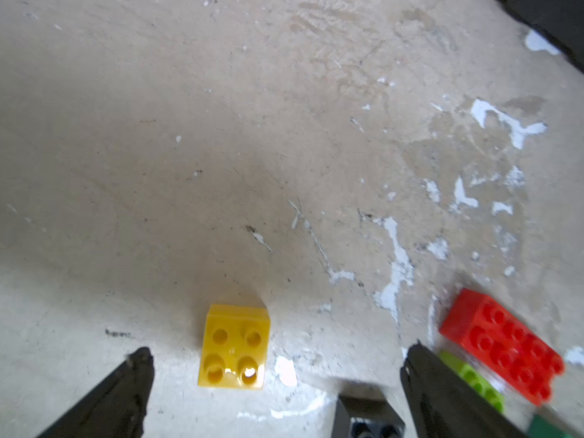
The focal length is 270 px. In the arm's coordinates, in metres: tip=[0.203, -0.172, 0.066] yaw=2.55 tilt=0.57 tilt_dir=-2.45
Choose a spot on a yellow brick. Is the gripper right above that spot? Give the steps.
Yellow brick: pixel (233, 346)
Where the gripper would land: (270, 323)
Error right in the image ≈ -0.018 m
Error up in the image ≈ -0.009 m
Image right, in the arm's axes = (cos(yaw), sin(yaw)) = (cos(2.55), sin(2.55)) = (-0.830, 0.558)
Image up, in the arm's axes = (-sin(yaw), cos(yaw)) = (-0.558, -0.830)
Move = error right * image right + error up * image up = -0.018 * (-0.830, 0.558) + (-0.009) * (-0.558, -0.830) = (0.020, -0.003) m
Target = tip + move = (0.203, -0.172) + (0.020, -0.003) = (0.223, -0.175) m
Distance to move = sqrt(0.020^2 + (-0.003)^2) = 0.02022 m
Lined up (within 0.02 m)? 0.02022 >= 0.02, so no
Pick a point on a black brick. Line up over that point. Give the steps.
Black brick: pixel (366, 425)
Where the gripper would land: (270, 323)
Error right in the image ≈ 0.049 m
Error up in the image ≈ -0.051 m
Image right, in the arm's axes = (cos(yaw), sin(yaw)) = (cos(2.55), sin(2.55)) = (-0.830, 0.558)
Image up, in the arm's axes = (-sin(yaw), cos(yaw)) = (-0.558, -0.830)
Move = error right * image right + error up * image up = 0.049 * (-0.830, 0.558) + (-0.051) * (-0.558, -0.830) = (-0.012, 0.070) m
Target = tip + move = (0.203, -0.172) + (-0.012, 0.070) = (0.191, -0.102) m
Distance to move = sqrt((-0.012)^2 + 0.070^2) = 0.071 m
Already lined up (within 0.02 m)? 0.071 >= 0.02, so no
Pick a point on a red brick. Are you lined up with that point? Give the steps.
Red brick: pixel (502, 344)
Where the gripper would land: (270, 323)
Error right in the image ≈ 0.133 m
Error up in the image ≈ -0.019 m
Image right, in the arm's axes = (cos(yaw), sin(yaw)) = (cos(2.55), sin(2.55)) = (-0.830, 0.558)
Image up, in the arm's axes = (-sin(yaw), cos(yaw)) = (-0.558, -0.830)
Move = error right * image right + error up * image up = 0.133 * (-0.830, 0.558) + (-0.019) * (-0.558, -0.830) = (-0.100, 0.090) m
Target = tip + move = (0.203, -0.172) + (-0.100, 0.090) = (0.103, -0.082) m
Distance to move = sqrt((-0.100)^2 + 0.090^2) = 0.135 m
Lined up (within 0.02 m)? 0.135 >= 0.02, so no
